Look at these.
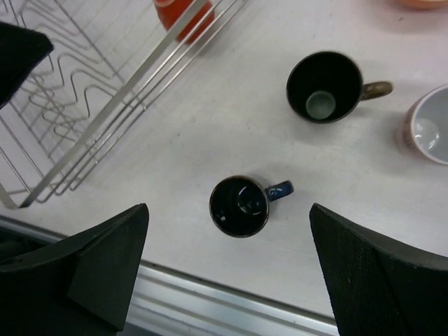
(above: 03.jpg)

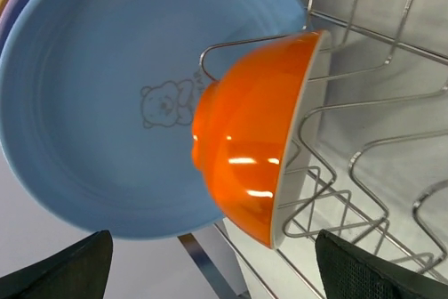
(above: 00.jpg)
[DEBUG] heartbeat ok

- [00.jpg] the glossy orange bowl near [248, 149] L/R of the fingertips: right
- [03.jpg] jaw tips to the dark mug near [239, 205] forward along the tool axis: 11 cm
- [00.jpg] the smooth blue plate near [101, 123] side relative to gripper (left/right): left
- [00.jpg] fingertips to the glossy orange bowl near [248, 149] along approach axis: 3 cm
